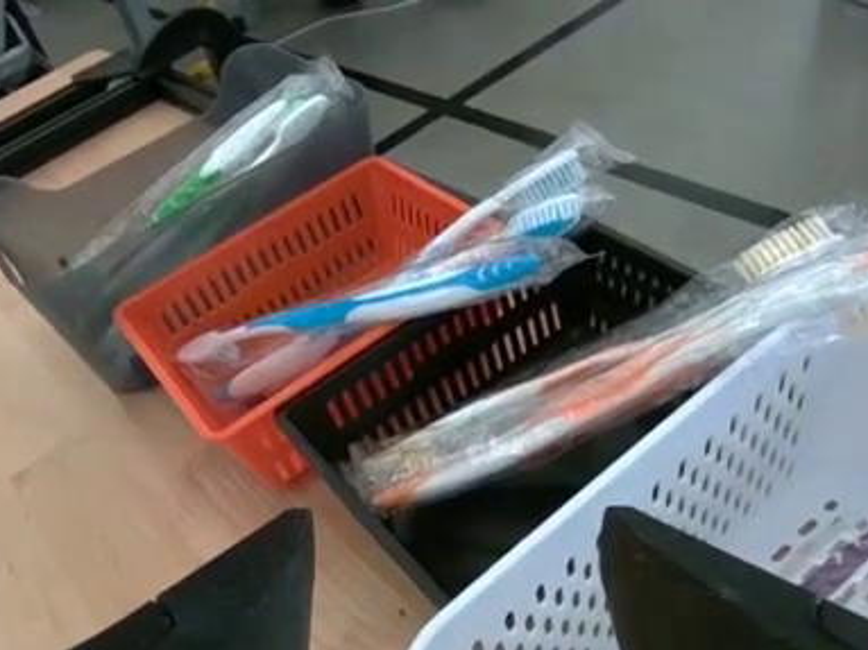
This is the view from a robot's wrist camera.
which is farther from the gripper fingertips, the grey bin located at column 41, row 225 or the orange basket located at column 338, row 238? The grey bin.
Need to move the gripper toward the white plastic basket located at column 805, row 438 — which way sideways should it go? Right.
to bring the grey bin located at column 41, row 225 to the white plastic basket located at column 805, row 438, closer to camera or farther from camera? Closer.
